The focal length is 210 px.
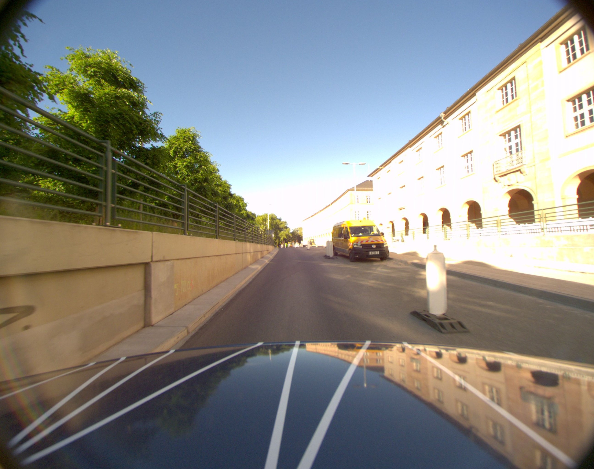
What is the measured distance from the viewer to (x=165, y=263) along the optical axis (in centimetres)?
386

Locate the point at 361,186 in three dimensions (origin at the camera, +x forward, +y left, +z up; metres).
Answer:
(52.98, -16.02, 12.80)

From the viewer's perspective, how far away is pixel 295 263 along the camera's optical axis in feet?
42.8

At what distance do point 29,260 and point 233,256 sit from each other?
241 inches

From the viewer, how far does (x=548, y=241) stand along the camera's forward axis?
358 inches

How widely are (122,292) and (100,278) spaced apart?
53 cm

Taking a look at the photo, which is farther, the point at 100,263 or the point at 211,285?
the point at 211,285

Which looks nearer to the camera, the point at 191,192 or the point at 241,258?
the point at 241,258

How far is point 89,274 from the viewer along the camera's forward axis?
2450 mm

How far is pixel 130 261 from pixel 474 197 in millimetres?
24016

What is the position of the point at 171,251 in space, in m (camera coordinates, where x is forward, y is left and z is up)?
(4.04, 2.46, -0.28)

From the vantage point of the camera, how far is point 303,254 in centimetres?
1989

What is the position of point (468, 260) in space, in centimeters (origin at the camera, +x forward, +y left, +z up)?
(1253, -1023, -142)

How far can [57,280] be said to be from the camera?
83.8 inches

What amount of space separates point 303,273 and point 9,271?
26.5 feet

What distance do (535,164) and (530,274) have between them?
1053 centimetres

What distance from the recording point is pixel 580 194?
45.1 ft

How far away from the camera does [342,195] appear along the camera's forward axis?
55998mm

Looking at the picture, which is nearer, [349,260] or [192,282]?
[192,282]

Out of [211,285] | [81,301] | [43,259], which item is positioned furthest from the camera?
[211,285]

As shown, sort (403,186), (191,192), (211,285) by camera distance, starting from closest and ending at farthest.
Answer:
(211,285) → (191,192) → (403,186)

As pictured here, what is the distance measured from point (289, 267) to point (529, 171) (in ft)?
57.2

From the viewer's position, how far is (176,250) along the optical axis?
4.22 meters
